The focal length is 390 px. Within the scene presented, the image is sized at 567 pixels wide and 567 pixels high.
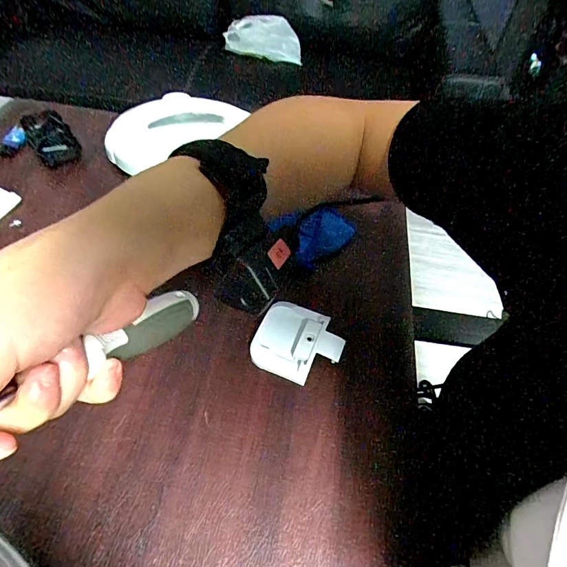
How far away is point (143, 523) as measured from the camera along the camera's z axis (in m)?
0.280

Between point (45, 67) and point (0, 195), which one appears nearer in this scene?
point (0, 195)

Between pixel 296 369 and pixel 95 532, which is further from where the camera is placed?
pixel 296 369

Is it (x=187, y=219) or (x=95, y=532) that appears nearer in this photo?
(x=187, y=219)

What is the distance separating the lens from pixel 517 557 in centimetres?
17.6

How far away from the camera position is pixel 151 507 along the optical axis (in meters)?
0.286

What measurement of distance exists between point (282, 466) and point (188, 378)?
0.358 feet

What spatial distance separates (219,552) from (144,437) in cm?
10.2

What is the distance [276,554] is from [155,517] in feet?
0.297

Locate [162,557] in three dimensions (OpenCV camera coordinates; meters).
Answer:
(-0.083, 0.188, 0.268)

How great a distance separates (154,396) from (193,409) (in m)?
0.036

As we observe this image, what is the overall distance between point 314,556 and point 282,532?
0.026 meters

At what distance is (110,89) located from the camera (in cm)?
66.8

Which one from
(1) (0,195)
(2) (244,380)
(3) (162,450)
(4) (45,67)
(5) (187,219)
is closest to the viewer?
(5) (187,219)

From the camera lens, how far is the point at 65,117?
1.822 feet

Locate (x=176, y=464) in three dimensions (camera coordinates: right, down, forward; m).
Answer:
(-0.083, 0.141, 0.305)

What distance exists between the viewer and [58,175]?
1.705ft

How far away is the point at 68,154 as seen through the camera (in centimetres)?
52.7

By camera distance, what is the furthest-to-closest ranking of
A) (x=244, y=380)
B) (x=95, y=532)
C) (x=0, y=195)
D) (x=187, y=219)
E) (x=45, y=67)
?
(x=45, y=67)
(x=0, y=195)
(x=244, y=380)
(x=95, y=532)
(x=187, y=219)

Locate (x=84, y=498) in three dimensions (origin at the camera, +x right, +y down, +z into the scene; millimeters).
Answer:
(-145, 157, 286)

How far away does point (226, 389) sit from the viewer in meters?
0.343

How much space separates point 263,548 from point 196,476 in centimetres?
7.0

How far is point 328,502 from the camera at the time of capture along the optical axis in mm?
296
